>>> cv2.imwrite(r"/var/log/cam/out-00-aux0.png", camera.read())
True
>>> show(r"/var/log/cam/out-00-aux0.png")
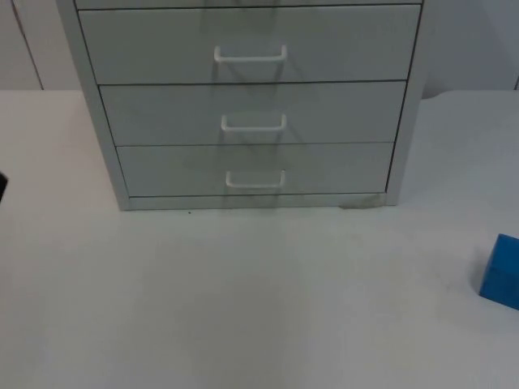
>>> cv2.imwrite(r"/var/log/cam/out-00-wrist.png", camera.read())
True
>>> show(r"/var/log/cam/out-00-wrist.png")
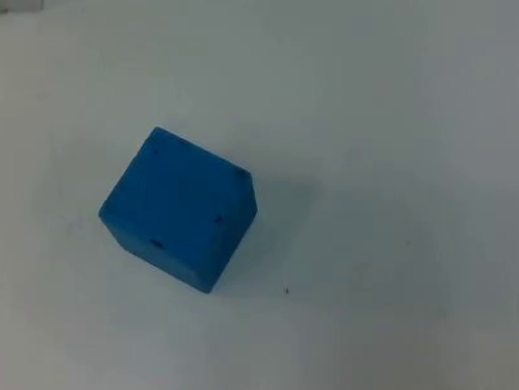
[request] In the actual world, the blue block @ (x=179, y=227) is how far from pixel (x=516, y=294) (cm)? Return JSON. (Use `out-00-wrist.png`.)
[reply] {"estimate_cm": 15.7}
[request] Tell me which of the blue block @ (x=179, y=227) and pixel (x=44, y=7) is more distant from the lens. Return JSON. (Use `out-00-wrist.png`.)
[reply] {"estimate": "pixel (x=44, y=7)"}
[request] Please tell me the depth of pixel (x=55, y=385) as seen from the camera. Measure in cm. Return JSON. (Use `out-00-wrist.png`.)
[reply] {"estimate_cm": 35.6}
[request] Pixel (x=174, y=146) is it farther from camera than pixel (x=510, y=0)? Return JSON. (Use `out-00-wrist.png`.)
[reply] {"estimate": false}
